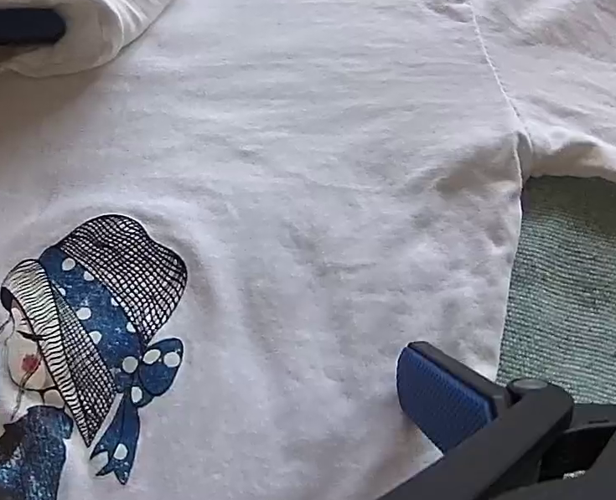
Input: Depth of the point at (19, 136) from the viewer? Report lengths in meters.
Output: approx. 0.228 m
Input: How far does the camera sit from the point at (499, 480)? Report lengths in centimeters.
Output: approx. 7.2 cm
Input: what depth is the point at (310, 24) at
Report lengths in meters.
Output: approx. 0.239 m
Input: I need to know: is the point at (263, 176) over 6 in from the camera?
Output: yes
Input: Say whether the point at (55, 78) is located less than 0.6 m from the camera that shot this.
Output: yes
